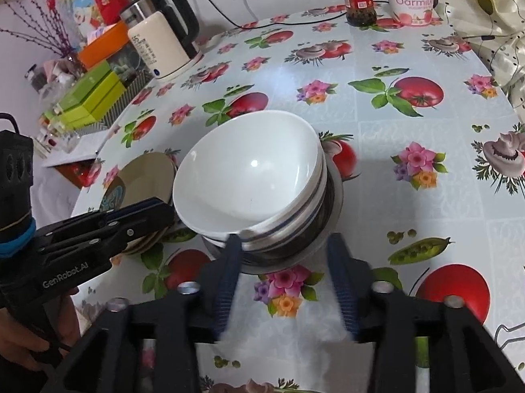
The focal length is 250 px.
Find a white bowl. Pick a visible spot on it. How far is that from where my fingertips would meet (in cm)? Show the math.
Where the fingertips would meet: at (284, 244), depth: about 12.9 cm
White bowl: at (250, 174), depth: about 20.9 cm
Ahead = object depth - fingertip depth = 20.9 - 12.9 = 8.0 cm
Right of the fingertips: about -2.8 cm
Down from the fingertips: about -3.8 cm
Distance = sqrt(ahead^2 + right^2 + down^2) = sqrt(8.0^2 + (-2.8)^2 + (-3.8)^2) = 9.3 cm
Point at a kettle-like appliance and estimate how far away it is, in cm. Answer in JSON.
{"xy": [165, 43], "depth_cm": 48.4}
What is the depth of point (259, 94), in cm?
37.1
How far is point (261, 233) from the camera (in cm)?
13.8
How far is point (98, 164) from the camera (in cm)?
44.3
